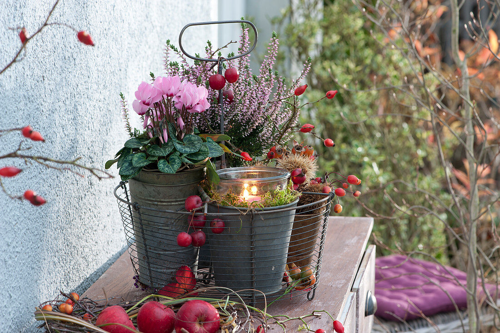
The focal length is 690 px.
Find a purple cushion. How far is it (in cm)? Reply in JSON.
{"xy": [418, 288], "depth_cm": 178.3}
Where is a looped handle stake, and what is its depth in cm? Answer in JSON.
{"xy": [218, 22], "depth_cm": 100.5}
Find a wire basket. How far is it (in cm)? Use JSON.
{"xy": [229, 249], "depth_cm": 92.2}
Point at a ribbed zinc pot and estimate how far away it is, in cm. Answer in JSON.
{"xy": [161, 223], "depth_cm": 93.3}
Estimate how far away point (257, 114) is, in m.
1.031
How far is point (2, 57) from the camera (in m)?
0.855
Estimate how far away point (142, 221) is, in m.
0.948
